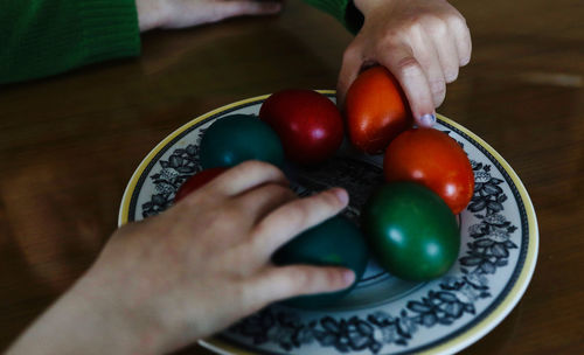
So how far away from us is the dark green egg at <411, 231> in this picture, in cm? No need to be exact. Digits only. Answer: 40
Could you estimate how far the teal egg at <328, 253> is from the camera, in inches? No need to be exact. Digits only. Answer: 16
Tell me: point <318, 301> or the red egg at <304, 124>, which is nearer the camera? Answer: point <318, 301>
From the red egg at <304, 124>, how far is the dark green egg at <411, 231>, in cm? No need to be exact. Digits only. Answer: 11
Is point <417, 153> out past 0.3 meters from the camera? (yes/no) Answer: Yes
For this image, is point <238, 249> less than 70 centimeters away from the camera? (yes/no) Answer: Yes
